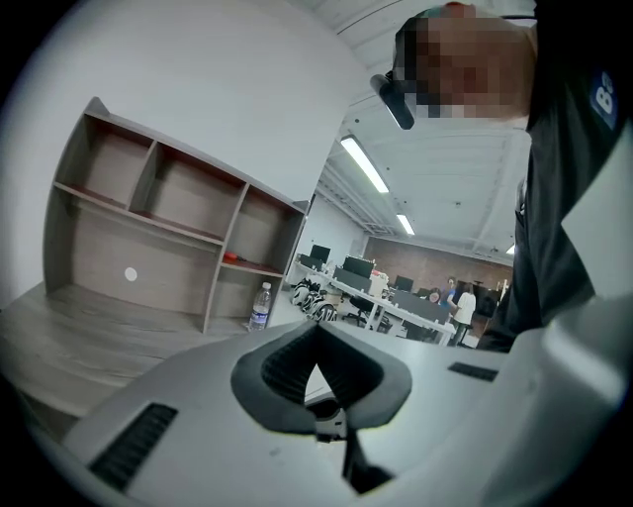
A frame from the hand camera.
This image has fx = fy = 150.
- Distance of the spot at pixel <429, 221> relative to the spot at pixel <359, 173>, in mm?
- about 2513mm
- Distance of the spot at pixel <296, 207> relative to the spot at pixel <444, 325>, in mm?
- about 2268mm
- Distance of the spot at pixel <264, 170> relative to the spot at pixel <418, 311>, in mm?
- about 2321mm
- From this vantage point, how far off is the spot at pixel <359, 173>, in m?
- about 2.780m
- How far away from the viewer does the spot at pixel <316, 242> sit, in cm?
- about 433.8cm
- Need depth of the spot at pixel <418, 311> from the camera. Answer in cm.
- about 177.0cm
